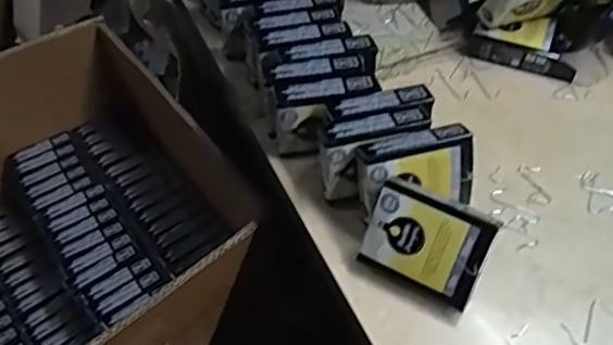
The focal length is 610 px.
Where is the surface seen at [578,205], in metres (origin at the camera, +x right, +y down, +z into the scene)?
(0.186, 0.023, 0.413)

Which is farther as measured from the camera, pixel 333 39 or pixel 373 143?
pixel 333 39

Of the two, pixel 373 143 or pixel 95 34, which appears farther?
pixel 95 34

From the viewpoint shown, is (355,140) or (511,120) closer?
(355,140)

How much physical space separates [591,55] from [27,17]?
1146mm

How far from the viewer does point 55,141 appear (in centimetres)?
70.2

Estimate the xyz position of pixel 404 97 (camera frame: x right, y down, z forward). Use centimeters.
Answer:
(6.6, -5.1, 40.5)

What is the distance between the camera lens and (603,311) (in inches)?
14.25

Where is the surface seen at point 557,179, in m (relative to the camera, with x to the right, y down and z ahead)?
(0.178, 0.005, 0.430)

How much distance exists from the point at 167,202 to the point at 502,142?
0.341m

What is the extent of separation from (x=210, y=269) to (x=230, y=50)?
191 mm

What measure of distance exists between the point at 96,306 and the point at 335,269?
11.22 inches

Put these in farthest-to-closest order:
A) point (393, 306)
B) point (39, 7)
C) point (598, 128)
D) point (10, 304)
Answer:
point (39, 7) > point (10, 304) > point (598, 128) > point (393, 306)

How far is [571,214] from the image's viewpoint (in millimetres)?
408

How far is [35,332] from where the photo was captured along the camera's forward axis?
2.019 ft

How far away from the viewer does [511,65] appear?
1.648 ft

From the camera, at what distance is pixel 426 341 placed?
35.3 centimetres

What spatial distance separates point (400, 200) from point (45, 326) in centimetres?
43.6

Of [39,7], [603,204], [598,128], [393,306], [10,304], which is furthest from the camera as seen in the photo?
[39,7]

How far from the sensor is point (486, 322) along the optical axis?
0.357m

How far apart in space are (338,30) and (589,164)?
8.14 inches

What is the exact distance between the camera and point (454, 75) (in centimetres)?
50.2

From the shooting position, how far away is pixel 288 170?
17.37 inches
